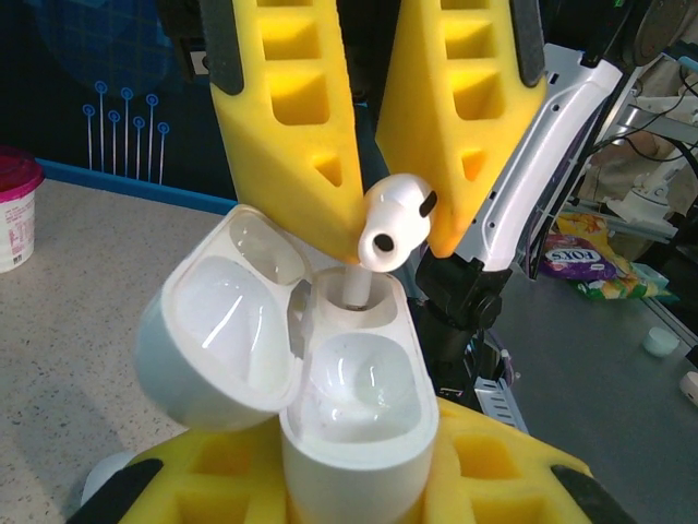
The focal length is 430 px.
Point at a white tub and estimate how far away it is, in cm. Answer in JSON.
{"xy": [13, 213], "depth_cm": 41.2}
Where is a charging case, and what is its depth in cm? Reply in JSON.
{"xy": [349, 415], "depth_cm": 6.0}
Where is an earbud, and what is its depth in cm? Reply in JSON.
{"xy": [395, 218], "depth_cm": 7.6}
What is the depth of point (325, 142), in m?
0.078
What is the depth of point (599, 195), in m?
1.223
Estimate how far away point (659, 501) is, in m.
0.419
